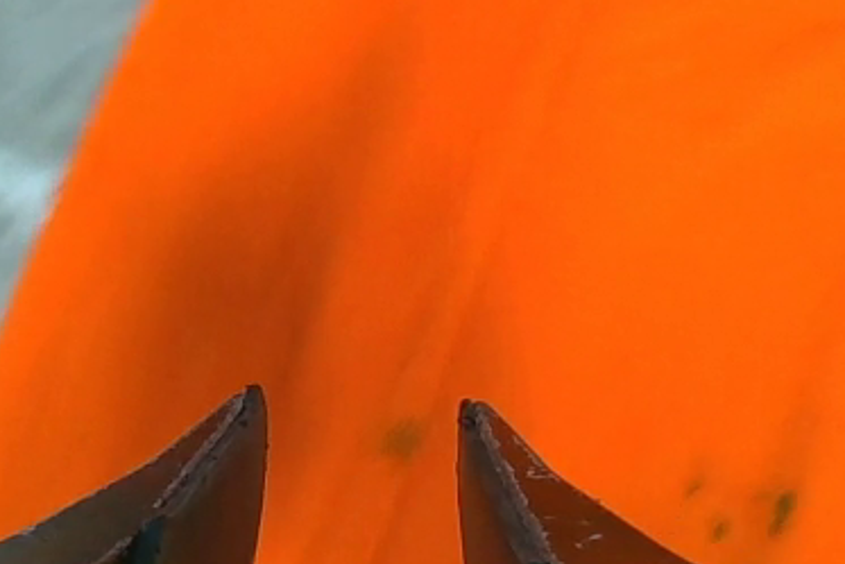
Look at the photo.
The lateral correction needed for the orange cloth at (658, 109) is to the right.
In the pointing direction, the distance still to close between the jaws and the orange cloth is 12.5 centimeters.
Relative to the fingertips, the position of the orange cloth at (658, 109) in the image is higher.
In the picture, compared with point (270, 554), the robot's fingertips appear higher.
